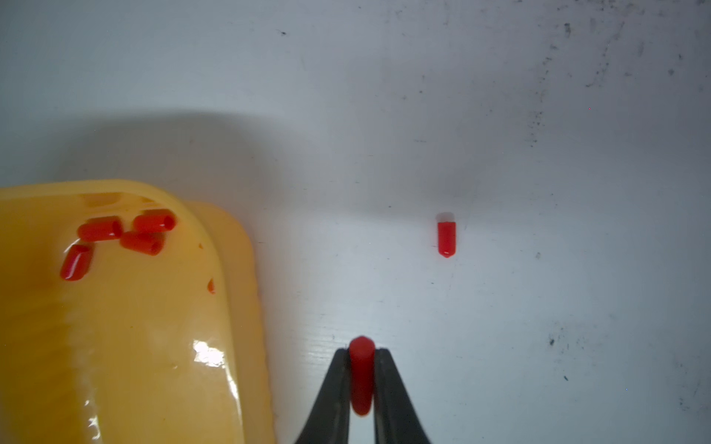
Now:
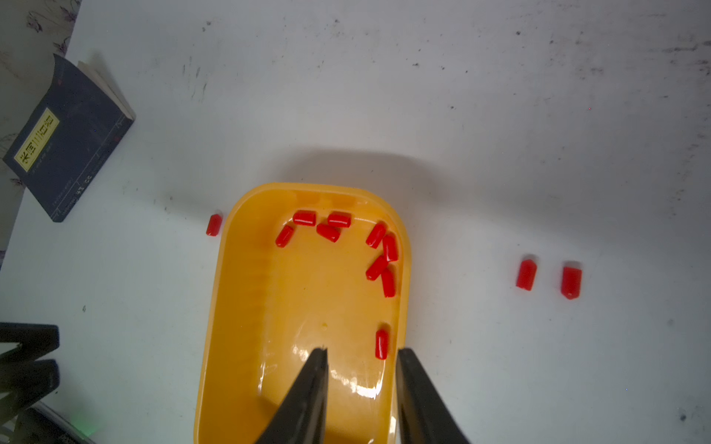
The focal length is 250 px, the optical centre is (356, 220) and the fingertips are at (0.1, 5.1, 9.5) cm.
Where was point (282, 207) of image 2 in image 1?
[59, 221]
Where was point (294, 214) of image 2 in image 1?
[82, 228]
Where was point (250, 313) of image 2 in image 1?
[54, 382]
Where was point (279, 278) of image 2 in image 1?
[84, 323]
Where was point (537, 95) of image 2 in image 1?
[387, 8]
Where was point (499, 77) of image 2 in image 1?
out of view
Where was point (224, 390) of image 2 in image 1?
out of view
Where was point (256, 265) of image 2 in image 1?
[42, 315]
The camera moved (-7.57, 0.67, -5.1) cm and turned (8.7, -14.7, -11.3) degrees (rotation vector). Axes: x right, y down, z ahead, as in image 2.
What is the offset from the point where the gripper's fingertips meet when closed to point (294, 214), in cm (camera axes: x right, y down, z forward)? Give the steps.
Same point in image 1: (82, 228)
Lens distortion: small
With the camera's turn undone = (82, 228) rotated by (-8.7, 14.7, 11.3) degrees = (193, 223)
Shift in x = 193 - 294 = -101 px
Pixels from centre = 193 - 356 = -163 px
Depth = (focal length * move right - pixels from centre * move ahead) / shift = (250 * (-7.57) - (-163) * (-5.1)) / (-101) = (-1892.5 - 831.3) / (-101) = -2723.8 / (-101) = 27.0 cm
Right of the camera = (x - centre x) * depth / focal length = (294 - 356) * 27.0 / 250 = -6.7 cm
Down from the camera = (y - centre y) * depth / focal length = (214 - 220) * 27.0 / 250 = -0.6 cm
From the fingertips = (right, down, depth) - fingertips = (-6.7, -0.6, 27.0) - (0.1, 5.1, 9.5) = (-6.8, -5.7, 17.5) cm
If I closed now, would that point be between the fingertips? no
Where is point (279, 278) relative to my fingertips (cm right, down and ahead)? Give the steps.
Same point in image 1: (84, 323)
Lens distortion: small
With the camera's turn undone = (84, 323) rotated by (-8.7, 14.7, 11.3) degrees = (171, 300)
Shift in x = 171 - 279 = -108 px
Pixels from centre = 171 - 356 = -185 px
Depth = (focal length * move right - pixels from centre * move ahead) / shift = (250 * (-7.57) - (-185) * (-5.1)) / (-108) = (-1892.5 - 943.5) / (-108) = -2836 / (-108) = 26.3 cm
Right of the camera ~ -8.1 cm
Down from the camera ~ 5.7 cm
From the fingertips = (right, down, depth) - fingertips = (-8.1, 5.7, 26.3) - (0.1, 5.1, 9.5) = (-8.2, 0.6, 16.8) cm
If I closed now, would that point be between the fingertips? no
